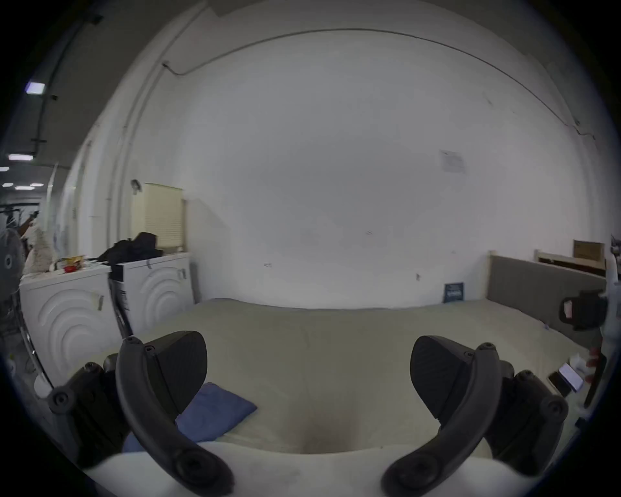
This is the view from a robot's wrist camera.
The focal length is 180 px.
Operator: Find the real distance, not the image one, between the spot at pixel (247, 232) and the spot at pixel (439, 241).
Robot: Approx. 127.2cm.
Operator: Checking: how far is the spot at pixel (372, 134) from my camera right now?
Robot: Approx. 100.9cm.
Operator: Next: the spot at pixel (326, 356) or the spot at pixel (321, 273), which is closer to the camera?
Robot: The spot at pixel (326, 356).
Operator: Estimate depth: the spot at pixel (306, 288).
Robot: Approx. 114.2cm.
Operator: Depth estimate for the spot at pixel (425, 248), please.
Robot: Approx. 102.0cm.
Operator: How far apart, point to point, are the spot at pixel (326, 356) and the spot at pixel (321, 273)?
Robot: Approx. 58.3cm.
